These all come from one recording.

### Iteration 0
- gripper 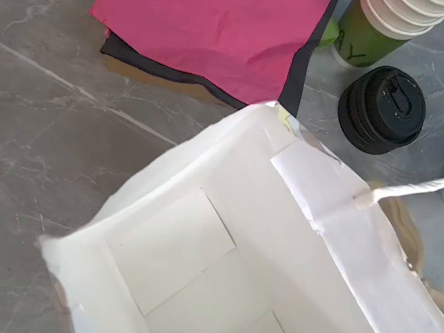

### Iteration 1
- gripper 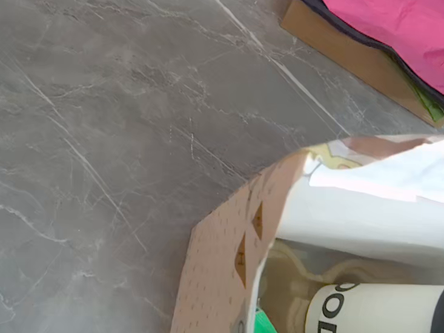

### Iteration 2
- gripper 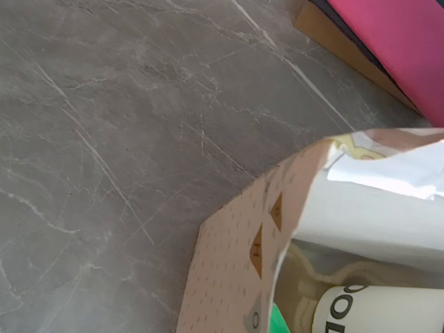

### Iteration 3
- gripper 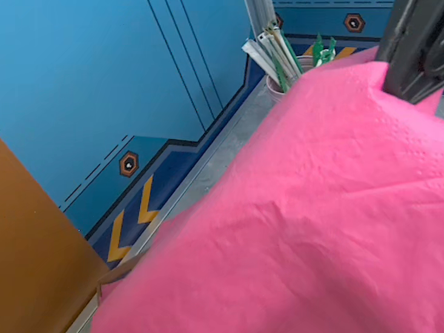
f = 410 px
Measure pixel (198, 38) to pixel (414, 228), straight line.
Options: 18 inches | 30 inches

30 inches

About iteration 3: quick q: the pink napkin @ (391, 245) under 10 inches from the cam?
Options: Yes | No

Yes

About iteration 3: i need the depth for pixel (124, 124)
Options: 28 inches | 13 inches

28 inches

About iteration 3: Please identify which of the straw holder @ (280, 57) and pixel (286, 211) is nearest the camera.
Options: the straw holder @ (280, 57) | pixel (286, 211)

pixel (286, 211)

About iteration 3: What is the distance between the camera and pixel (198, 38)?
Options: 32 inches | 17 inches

32 inches

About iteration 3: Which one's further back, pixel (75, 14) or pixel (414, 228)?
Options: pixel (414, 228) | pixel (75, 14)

pixel (75, 14)

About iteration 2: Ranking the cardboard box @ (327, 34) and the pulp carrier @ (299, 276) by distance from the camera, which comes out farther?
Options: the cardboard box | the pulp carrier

the cardboard box

